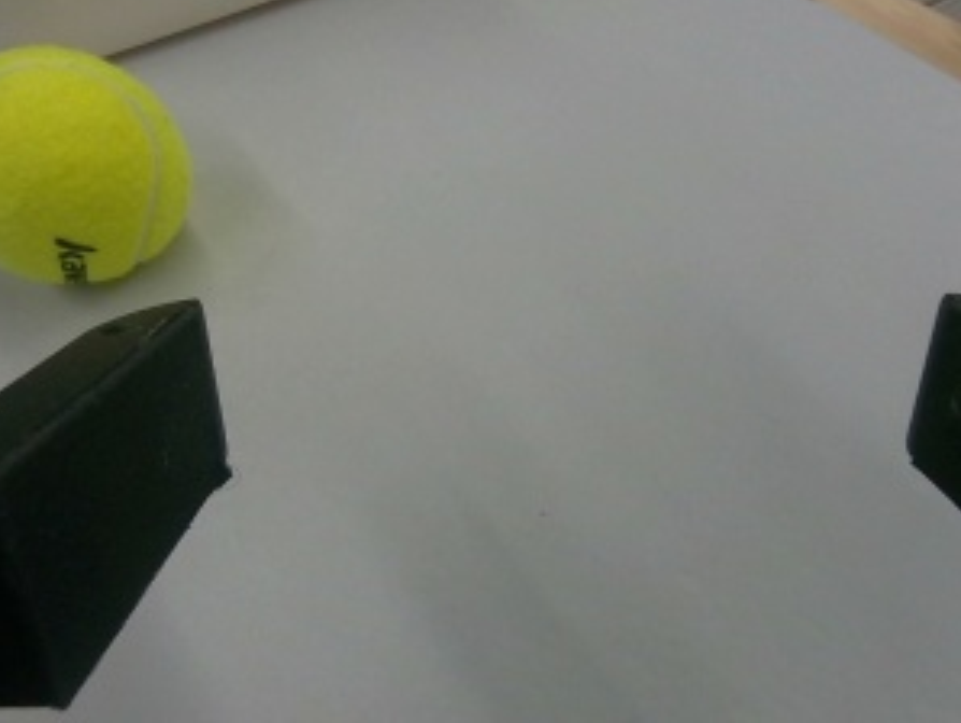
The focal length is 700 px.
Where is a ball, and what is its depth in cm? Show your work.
Position in the image: (56, 162)
Endpoints: (54, 46), (54, 282)
Span in pixels = 282 - 46 = 236 px
Actual span ≈ 6.4 cm
Depth = focal length × actual span / span in pixels = 700 × 6.4 / 236 = 19.0 cm
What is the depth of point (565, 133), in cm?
28.2
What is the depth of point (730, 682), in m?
0.165
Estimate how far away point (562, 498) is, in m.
0.189
